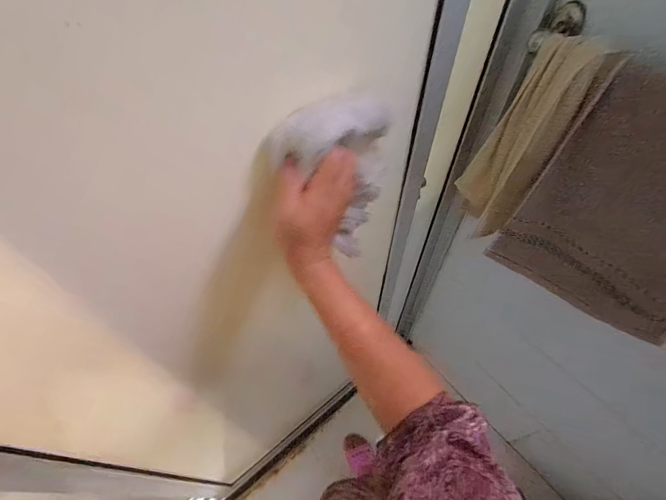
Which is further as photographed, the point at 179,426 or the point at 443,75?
the point at 179,426

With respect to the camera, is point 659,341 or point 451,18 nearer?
point 451,18

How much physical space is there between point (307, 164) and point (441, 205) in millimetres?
591

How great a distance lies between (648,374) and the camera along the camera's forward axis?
0.545 m

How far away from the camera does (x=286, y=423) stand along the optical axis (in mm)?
1238

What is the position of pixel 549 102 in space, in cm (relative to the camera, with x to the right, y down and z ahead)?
(30.7, -21.0, 47.0)

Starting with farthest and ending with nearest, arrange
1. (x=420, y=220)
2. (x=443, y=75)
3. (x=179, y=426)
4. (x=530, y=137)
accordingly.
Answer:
(x=179, y=426) → (x=420, y=220) → (x=530, y=137) → (x=443, y=75)

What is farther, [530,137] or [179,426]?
[179,426]

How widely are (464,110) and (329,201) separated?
1.373 feet

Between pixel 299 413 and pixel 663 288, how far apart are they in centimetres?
112.8

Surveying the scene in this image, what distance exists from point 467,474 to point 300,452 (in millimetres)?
1058

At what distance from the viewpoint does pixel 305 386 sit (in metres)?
1.266

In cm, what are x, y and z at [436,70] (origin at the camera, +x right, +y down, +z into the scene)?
(13.2, -22.9, 42.2)

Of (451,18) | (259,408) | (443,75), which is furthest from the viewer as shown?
(259,408)

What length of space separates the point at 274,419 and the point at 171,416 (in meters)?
0.355

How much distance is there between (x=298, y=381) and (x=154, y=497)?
604 millimetres

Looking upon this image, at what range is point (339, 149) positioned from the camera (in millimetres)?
331

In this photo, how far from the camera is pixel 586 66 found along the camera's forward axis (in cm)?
42.9

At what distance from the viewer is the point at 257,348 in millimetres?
1241

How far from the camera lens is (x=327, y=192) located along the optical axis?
337 millimetres

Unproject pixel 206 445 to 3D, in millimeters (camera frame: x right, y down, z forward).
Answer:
(-431, 667, 1132)

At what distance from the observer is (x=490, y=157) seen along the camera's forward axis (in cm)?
59.4

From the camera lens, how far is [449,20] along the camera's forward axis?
0.376 metres
